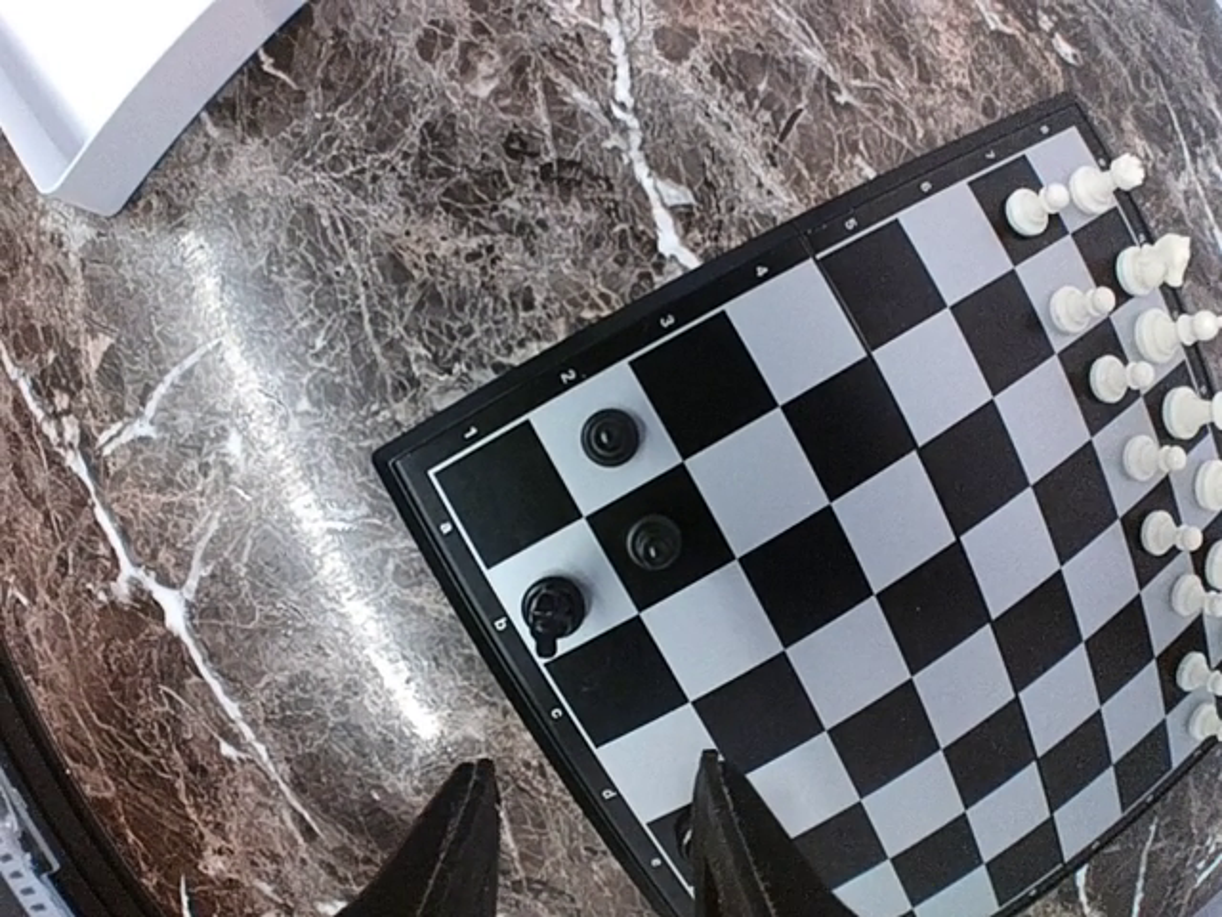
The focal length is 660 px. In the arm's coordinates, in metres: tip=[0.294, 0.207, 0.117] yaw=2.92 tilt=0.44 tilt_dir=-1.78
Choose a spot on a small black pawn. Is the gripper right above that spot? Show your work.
Small black pawn: pixel (554, 602)
Going straight down, the gripper lands at: (597, 640)
Gap right in the image ≈ -0.011 m
Gap up in the image ≈ 0.012 m
Image right, in the arm's axes = (cos(yaw), sin(yaw)) = (cos(2.92), sin(2.92)) = (-0.976, 0.220)
Image up, in the arm's axes = (-sin(yaw), cos(yaw)) = (-0.220, -0.976)
Move = gap right × image right + gap up × image up = -0.011 × (-0.976, 0.220) + 0.012 × (-0.220, -0.976) = (0.008, -0.014) m
New position = tip + move = (0.294, 0.207) + (0.008, -0.014) = (0.302, 0.193) m
Distance to move = √(0.008² + (-0.014)²) = 0.016 m
Lined up (within 0.02 m)? 0.016 < 0.02, so yes
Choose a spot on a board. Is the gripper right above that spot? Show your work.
Board: pixel (909, 616)
Going straight down, the gripper lands at: (597, 640)
Gap right in the image ≈ 0.095 m
Gap up in the image ≈ 0.004 m
Image right, in the arm's axes = (cos(yaw), sin(yaw)) = (cos(2.92), sin(2.92)) = (-0.976, 0.220)
Image up, in the arm's axes = (-sin(yaw), cos(yaw)) = (-0.220, -0.976)
Move = gap right × image right + gap up × image up = 0.095 × (-0.976, 0.220) + 0.004 × (-0.220, -0.976) = (-0.094, 0.017) m
New position = tip + move = (0.294, 0.207) + (-0.094, 0.017) = (0.200, 0.224) m
Distance to move = √((-0.094)² + 0.017²) = 0.096 m
Lined up (within 0.02 m)? 0.096 ≥ 0.02, so no
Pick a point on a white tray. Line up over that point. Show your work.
White tray: pixel (104, 77)
Going straight down, the gripper lands at: (597, 640)
Gap right in the image ≈ -0.214 m
Gap up in the image ≈ 0.218 m
Image right, in the arm's axes = (cos(yaw), sin(yaw)) = (cos(2.92), sin(2.92)) = (-0.976, 0.220)
Image up, in the arm's axes = (-sin(yaw), cos(yaw)) = (-0.220, -0.976)
Move = gap right × image right + gap up × image up = -0.214 × (-0.976, 0.220) + 0.218 × (-0.220, -0.976) = (0.161, -0.260) m
New position = tip + move = (0.294, 0.207) + (0.161, -0.260) = (0.455, -0.053) m
Distance to move = √(0.161² + (-0.260)²) = 0.306 m
Lined up before the move (within 0.02 m)? 0.306 ≥ 0.02, so no
